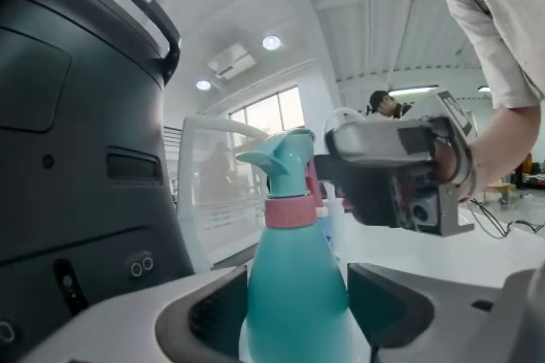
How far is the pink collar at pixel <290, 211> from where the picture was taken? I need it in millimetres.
I'd say 79 millimetres.
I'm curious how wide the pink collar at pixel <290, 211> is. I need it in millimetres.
16 millimetres or so.
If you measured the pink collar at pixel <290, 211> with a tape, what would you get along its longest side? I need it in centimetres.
I make the pink collar at pixel <290, 211> about 2.7 centimetres.
